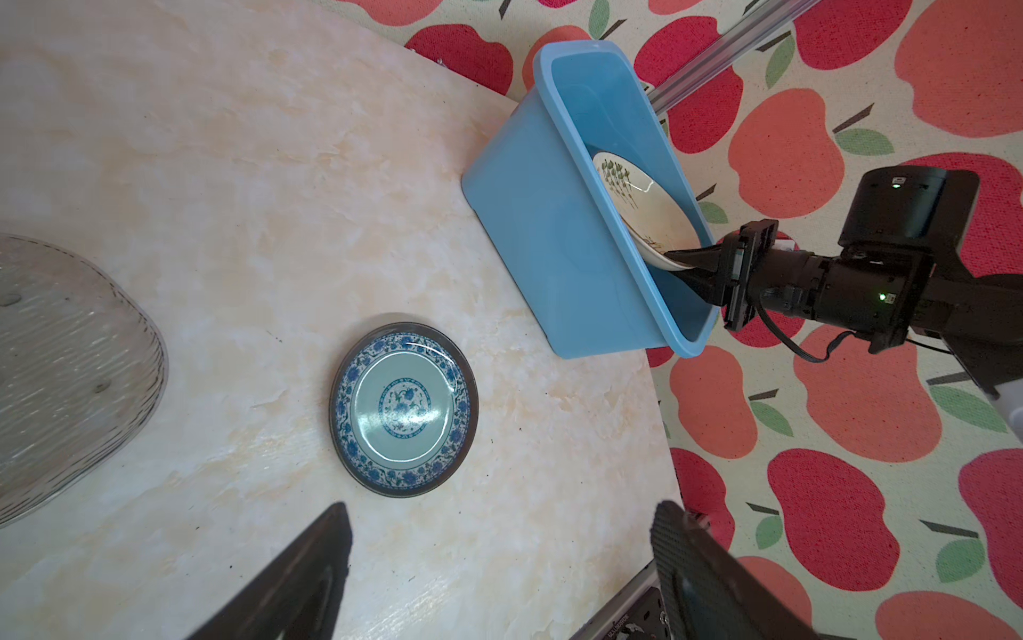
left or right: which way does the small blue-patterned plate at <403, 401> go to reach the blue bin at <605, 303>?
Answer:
right
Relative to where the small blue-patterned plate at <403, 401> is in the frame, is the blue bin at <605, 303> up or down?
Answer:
up
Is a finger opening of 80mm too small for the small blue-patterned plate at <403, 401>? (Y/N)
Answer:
Y
